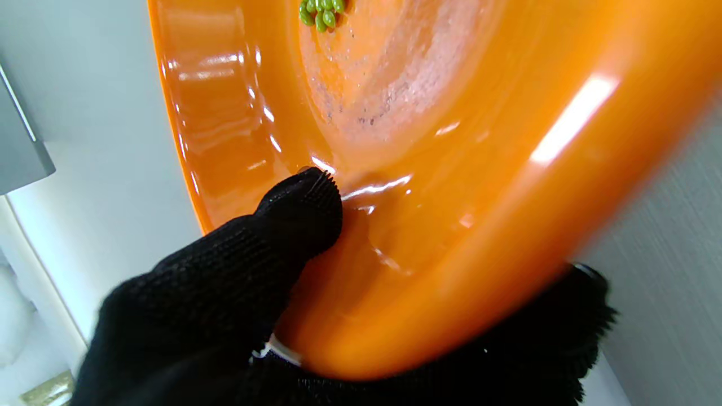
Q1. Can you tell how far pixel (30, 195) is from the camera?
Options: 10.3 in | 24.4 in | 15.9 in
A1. 10.3 in

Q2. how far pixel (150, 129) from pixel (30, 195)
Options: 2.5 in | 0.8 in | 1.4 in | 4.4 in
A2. 4.4 in

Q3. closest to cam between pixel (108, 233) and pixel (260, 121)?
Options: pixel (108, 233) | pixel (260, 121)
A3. pixel (260, 121)

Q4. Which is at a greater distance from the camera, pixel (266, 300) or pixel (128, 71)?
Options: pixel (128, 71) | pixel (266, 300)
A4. pixel (128, 71)

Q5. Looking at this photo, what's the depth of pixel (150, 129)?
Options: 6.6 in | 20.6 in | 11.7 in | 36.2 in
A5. 11.7 in

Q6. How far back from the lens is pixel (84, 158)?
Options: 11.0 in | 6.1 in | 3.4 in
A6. 11.0 in

